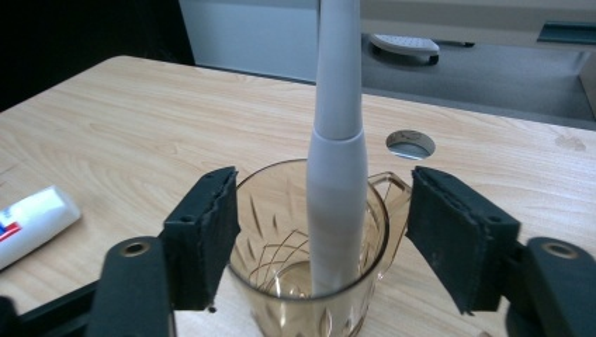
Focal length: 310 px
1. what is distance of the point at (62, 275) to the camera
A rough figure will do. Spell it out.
Twenty-four centimetres
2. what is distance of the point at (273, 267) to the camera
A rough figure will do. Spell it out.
Twenty-one centimetres
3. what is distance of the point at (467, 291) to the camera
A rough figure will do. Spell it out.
Seven centimetres
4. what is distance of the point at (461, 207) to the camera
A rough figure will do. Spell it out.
Seven centimetres
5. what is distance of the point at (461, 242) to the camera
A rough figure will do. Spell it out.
Seven centimetres
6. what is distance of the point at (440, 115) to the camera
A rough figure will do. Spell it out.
Thirty-six centimetres
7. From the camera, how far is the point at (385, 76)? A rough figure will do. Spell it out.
One hundred fifty-five centimetres
